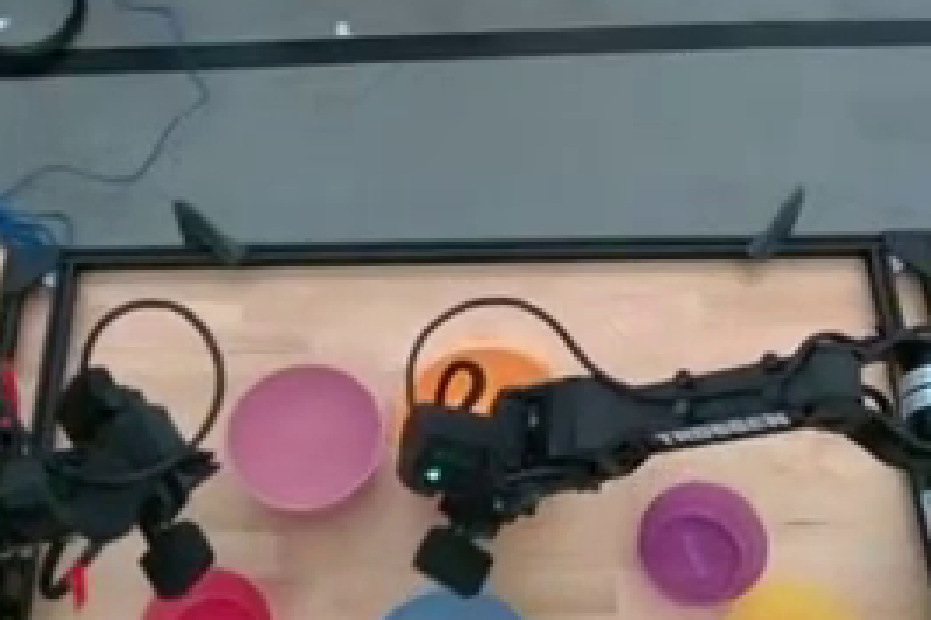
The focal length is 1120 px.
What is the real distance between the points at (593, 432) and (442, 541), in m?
0.204
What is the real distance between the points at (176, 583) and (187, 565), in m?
0.021
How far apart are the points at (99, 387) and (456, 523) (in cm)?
31.1
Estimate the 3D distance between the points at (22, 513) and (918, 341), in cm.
60.0
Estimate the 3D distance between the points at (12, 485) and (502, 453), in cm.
33.8
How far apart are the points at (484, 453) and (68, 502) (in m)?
0.298
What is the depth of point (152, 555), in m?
0.836
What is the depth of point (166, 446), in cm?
79.3
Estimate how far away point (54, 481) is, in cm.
70.3
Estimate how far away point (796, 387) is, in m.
0.719
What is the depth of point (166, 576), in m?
0.830
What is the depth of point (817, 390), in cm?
70.8
